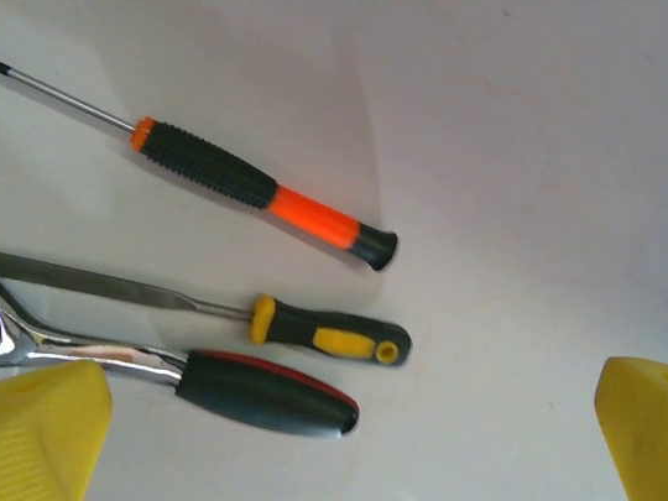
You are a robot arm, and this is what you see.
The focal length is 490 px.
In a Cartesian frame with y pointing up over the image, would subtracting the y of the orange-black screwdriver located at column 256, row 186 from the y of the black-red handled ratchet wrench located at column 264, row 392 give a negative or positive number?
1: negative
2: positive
1
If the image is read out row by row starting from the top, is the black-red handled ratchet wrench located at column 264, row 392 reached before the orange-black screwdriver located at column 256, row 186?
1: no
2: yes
1
